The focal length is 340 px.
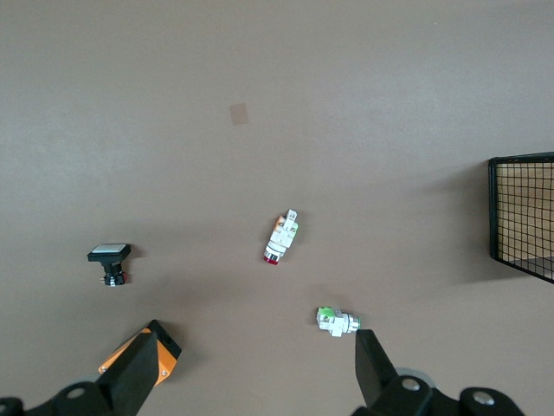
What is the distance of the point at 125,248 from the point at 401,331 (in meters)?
0.451

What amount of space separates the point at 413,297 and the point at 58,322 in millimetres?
566

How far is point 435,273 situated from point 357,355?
44.1cm

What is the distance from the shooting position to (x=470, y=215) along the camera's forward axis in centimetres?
51.4

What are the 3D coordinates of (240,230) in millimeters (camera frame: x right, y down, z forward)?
(-60, 29, 512)

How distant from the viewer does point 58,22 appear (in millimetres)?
466

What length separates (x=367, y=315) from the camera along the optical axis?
53.5cm

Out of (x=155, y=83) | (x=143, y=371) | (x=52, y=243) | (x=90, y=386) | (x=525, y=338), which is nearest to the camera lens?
(x=90, y=386)

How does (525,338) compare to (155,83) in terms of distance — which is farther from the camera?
(525,338)

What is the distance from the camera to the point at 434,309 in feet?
1.756

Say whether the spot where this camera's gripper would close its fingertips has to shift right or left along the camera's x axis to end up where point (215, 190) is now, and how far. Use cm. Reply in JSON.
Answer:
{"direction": "left", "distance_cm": 8.5}

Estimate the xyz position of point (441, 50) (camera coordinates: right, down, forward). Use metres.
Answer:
(0.234, -0.232, 0.480)

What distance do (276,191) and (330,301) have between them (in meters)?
0.194

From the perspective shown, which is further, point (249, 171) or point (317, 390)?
point (317, 390)

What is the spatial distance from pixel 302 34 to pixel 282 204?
246 millimetres

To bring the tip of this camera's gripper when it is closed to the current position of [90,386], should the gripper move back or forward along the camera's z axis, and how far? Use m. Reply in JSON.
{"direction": "back", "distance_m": 0.057}

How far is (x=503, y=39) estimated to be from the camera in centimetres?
48.0

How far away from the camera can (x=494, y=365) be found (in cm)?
55.1

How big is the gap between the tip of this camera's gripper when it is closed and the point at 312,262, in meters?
0.362

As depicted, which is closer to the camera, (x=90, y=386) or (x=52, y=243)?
(x=90, y=386)

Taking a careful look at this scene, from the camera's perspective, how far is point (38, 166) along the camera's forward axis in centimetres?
49.4

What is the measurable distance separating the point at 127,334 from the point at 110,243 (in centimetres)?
15.0

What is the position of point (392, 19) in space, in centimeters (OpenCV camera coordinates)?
(16.0, -27.3, 47.3)

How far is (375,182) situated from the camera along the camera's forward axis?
0.505m

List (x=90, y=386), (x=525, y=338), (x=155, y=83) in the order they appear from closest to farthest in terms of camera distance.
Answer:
(x=90, y=386), (x=155, y=83), (x=525, y=338)

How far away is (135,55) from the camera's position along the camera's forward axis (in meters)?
0.474

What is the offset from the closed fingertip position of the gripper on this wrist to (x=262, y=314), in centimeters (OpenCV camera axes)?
(-1.7, 10.0, 36.7)
